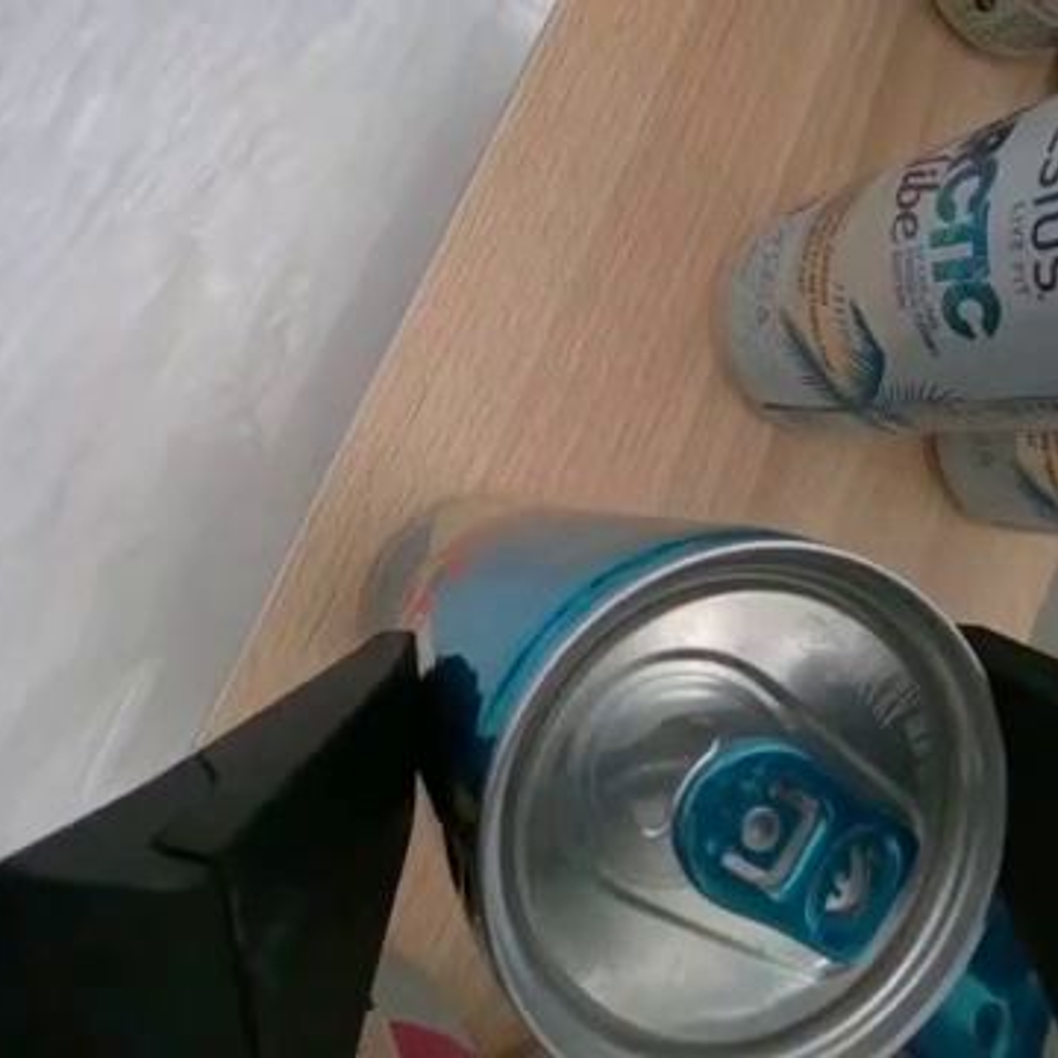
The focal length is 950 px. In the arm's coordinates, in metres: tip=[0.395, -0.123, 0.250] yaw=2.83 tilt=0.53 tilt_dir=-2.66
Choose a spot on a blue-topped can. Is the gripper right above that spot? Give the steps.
Blue-topped can: at (724, 809)
Going straight down, the gripper lands at: (675, 687)
Error right in the image ≈ -0.007 m, ignoring height (the point only appears right of the landing spot because of the viewpoint)
Error up in the image ≈ -0.008 m
Image right, in the arm's axes = (cos(yaw), sin(yaw)) = (cos(2.83), sin(2.83)) = (-0.952, 0.307)
Image up, in the arm's axes = (-sin(yaw), cos(yaw)) = (-0.307, -0.952)
Move = error right × image right + error up × image up = -0.007 × (-0.952, 0.307) + (-0.008) × (-0.307, -0.952) = (0.009, 0.005) m
Target = tip + move = (0.395, -0.123) + (0.009, 0.005) = (0.404, -0.118) m
Length of the move = √(0.009² + 0.005²) = 0.010 m
Lined up (within 0.02 m)? 0.010 < 0.02, so yes
